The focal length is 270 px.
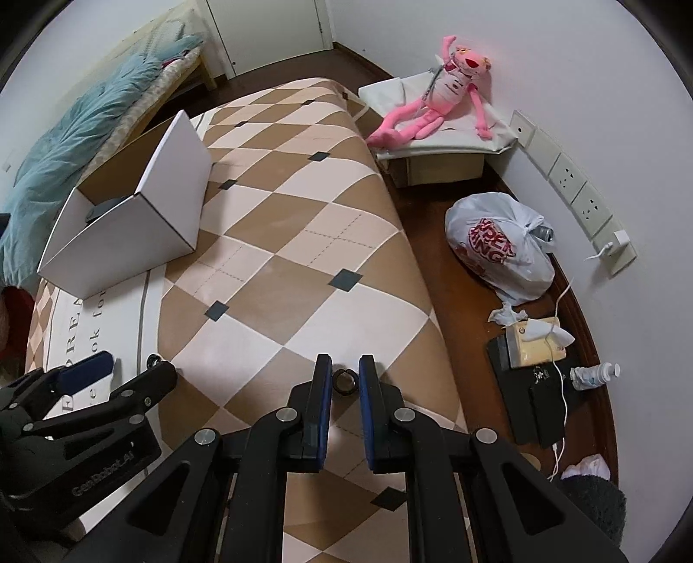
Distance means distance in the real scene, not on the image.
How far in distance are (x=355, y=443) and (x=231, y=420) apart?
0.228ft

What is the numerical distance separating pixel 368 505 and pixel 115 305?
9.77 inches

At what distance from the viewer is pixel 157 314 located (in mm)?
163

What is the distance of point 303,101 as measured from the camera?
0.258 m

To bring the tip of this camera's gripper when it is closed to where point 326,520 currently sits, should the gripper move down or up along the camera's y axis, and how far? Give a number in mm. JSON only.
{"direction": "down", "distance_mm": 79}

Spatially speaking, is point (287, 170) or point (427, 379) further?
point (287, 170)

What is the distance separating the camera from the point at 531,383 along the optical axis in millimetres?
463

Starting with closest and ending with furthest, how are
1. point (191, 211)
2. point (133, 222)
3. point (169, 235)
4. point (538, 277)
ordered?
point (133, 222)
point (169, 235)
point (191, 211)
point (538, 277)

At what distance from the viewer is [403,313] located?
139mm

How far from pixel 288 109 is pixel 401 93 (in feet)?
2.158

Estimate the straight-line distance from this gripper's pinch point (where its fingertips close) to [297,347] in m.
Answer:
0.029

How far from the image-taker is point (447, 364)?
0.436ft

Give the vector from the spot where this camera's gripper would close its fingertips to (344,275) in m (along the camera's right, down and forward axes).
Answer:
(-0.001, -0.047, 0.024)

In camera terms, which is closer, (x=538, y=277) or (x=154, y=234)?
(x=154, y=234)

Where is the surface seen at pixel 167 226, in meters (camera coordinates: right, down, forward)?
(-0.119, -0.046, 0.148)

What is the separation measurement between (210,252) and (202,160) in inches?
4.22

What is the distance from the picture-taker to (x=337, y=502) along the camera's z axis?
0.342ft

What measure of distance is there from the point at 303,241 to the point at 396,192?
66.2cm

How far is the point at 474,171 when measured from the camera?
622mm

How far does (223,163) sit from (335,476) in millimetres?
276

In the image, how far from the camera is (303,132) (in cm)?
22.4

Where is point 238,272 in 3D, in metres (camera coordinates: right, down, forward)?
(-0.069, -0.015, 0.166)

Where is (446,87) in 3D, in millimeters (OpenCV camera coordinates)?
(277, -558, 515)

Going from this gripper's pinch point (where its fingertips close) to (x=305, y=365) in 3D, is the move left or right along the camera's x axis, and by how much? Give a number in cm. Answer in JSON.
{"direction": "left", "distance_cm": 2.1}

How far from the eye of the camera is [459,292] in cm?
60.2

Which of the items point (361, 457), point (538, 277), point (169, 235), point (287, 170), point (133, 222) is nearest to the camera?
point (361, 457)

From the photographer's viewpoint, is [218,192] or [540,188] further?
[540,188]
